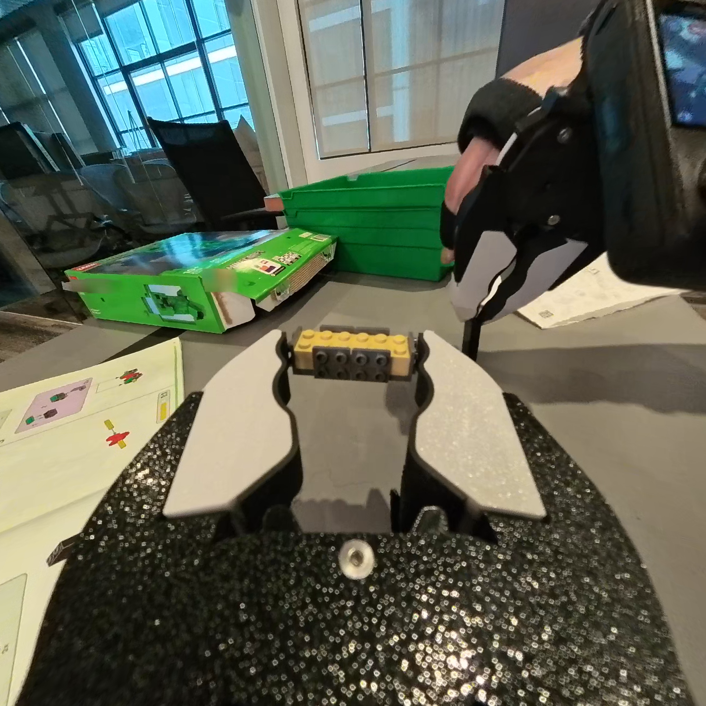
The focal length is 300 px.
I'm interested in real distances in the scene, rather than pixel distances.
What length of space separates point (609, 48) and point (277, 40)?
470.2cm

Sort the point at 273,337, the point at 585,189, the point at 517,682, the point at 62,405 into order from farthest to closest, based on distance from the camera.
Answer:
the point at 62,405
the point at 585,189
the point at 273,337
the point at 517,682

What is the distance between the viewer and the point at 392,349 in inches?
4.84

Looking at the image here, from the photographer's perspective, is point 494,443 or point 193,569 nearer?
point 193,569

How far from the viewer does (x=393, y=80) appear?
3222 millimetres

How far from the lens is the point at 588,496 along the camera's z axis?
0.06m

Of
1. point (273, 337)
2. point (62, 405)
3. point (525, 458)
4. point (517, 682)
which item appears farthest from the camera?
point (62, 405)

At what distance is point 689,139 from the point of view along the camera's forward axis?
0.08 m

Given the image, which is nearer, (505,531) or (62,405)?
(505,531)

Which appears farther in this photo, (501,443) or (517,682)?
(501,443)

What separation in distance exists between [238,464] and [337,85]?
4.60m

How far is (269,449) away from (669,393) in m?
0.30

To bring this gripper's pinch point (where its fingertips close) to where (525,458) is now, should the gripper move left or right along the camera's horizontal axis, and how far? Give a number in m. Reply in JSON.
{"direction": "right", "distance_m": 0.041}

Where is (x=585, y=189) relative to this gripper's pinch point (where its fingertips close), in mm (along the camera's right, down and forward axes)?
(117, -73, 5)

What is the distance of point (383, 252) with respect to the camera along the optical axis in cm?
45.1

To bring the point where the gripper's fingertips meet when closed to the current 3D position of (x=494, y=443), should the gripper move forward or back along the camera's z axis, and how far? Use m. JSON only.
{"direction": "back", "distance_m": 0.069}

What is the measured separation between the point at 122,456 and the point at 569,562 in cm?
27.9

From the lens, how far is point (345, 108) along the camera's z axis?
11.569 feet

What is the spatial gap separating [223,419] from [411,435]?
5.1 cm

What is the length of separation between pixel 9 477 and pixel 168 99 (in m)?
5.82

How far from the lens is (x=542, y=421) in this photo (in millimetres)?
214

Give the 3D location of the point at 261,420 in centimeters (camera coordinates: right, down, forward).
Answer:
(-2.5, 1.9, 8.1)

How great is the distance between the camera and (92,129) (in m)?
4.28

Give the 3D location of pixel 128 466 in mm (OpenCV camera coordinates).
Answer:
(-52, 26, 69)

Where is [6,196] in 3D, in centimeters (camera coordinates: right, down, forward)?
(-308.7, -139.7, 263.8)

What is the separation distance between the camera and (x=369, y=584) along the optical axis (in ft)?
0.15

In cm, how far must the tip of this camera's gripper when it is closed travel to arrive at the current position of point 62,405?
32.1
